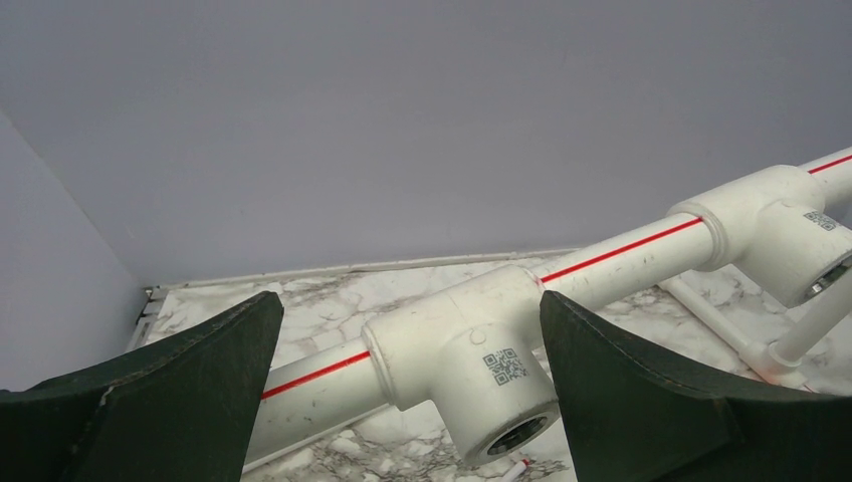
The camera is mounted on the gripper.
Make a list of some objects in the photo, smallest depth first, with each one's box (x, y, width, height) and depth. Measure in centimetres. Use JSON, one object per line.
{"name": "white plastic pipe", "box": [244, 338, 143, 133], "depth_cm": 13.0}
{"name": "white plastic pipe", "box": [532, 214, 181, 96], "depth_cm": 16.4}
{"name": "white plastic pipe", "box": [771, 273, 81, 91], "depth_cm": 44.1}
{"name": "white plastic pipe", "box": [659, 277, 92, 77], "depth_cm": 60.8}

